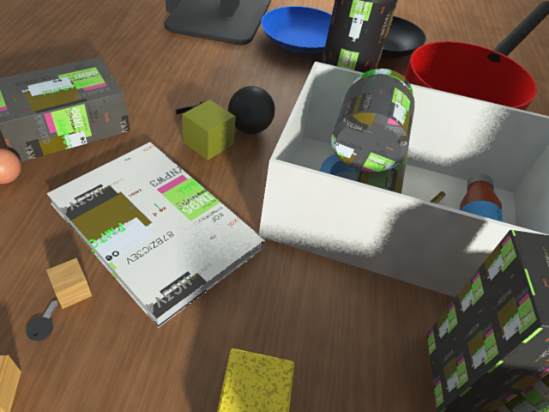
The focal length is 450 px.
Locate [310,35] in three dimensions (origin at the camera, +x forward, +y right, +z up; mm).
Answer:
(864, 67, 322)

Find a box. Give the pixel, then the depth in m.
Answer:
[509,324], 0.329 m

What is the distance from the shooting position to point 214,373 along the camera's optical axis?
1.371 feet

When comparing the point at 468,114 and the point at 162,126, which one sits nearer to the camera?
the point at 468,114

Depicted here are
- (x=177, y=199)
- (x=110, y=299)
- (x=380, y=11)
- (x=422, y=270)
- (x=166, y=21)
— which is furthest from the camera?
(x=166, y=21)

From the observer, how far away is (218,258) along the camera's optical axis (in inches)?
18.99

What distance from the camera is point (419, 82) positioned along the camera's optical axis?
62.6 centimetres

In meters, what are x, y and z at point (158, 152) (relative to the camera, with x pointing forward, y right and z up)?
(0.582, -0.153, 0.070)

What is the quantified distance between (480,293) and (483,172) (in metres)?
0.29

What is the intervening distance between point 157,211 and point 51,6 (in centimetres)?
59.5

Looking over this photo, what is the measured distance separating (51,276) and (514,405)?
17.17 inches

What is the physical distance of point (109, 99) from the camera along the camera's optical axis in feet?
1.90

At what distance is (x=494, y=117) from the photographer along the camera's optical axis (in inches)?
22.12

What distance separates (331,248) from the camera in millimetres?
510

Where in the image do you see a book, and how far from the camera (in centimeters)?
(155, 230), 49.7 centimeters

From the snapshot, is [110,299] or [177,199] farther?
[177,199]

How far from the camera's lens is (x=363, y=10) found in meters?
0.64

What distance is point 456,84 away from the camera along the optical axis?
2.463 feet

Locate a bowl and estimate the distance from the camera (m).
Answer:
(298, 28), 0.876 m

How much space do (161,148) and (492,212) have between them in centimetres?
42.0
